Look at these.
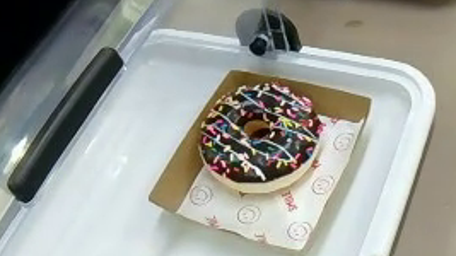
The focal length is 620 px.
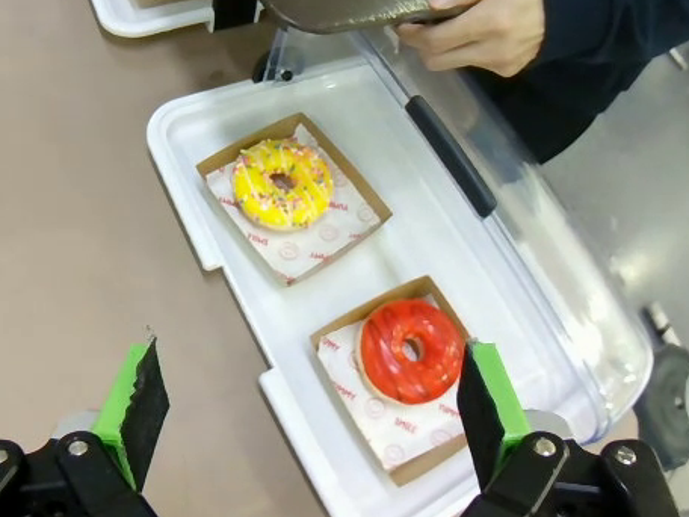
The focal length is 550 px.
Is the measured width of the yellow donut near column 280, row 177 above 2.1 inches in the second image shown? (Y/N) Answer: Y
